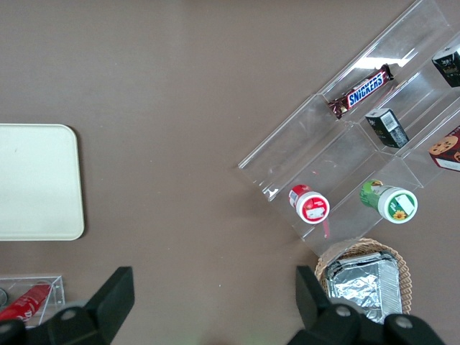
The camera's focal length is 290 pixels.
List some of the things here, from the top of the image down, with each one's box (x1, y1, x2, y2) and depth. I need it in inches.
- chocolate bar: [328, 64, 393, 119], 21.6 in
- clear plastic bin: [239, 95, 349, 201], 24.0 in
- black box: [366, 109, 409, 148], 18.8 in
- clear plastic bin: [294, 153, 421, 262], 23.7 in
- green white container: [360, 180, 418, 224], 16.4 in
- red white container: [289, 185, 330, 224], 17.3 in
- silver foil package: [325, 251, 402, 323], 23.4 in

